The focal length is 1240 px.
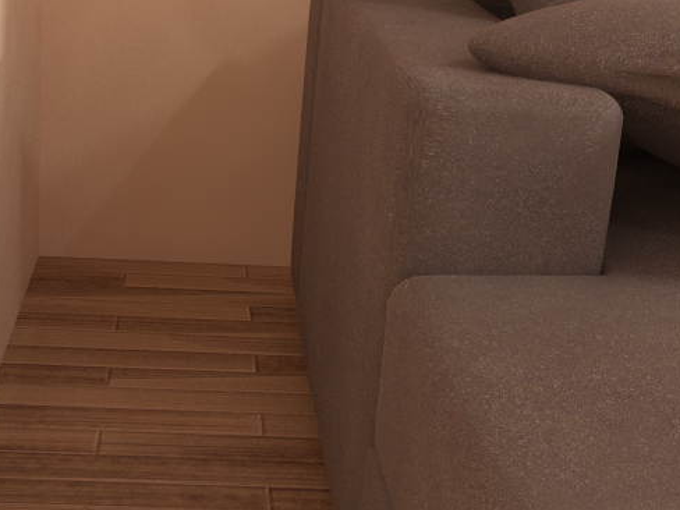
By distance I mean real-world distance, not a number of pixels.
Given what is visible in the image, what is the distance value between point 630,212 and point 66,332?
1.28 metres

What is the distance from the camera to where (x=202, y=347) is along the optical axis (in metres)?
2.51

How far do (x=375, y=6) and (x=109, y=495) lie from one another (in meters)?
0.89

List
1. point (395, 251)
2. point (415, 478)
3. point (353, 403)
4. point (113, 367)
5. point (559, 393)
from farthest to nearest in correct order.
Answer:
point (113, 367) > point (353, 403) > point (395, 251) > point (415, 478) > point (559, 393)

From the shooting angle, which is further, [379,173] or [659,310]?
[379,173]

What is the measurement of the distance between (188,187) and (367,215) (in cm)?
133

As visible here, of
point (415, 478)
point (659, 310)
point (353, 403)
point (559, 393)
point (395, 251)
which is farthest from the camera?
point (353, 403)

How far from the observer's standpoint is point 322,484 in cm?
205

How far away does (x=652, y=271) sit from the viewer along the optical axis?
1.50 meters

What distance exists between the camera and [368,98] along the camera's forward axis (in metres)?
1.67

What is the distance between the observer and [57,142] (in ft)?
9.30

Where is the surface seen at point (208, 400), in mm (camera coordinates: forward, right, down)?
(2291, -245, 270)

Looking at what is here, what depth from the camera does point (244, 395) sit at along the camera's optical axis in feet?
7.64

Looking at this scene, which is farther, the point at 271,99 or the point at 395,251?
the point at 271,99

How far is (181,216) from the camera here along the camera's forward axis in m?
2.93

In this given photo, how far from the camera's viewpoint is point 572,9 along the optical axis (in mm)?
1564

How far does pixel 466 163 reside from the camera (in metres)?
1.43

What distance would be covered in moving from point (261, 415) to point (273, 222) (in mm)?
796

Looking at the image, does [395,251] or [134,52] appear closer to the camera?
[395,251]

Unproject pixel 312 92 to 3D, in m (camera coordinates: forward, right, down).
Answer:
(2.43, -0.05, -0.32)

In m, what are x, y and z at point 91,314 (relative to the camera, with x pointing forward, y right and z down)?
(2.62, -0.53, 0.13)

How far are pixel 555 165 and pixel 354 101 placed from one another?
44cm

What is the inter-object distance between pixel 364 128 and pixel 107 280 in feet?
4.18
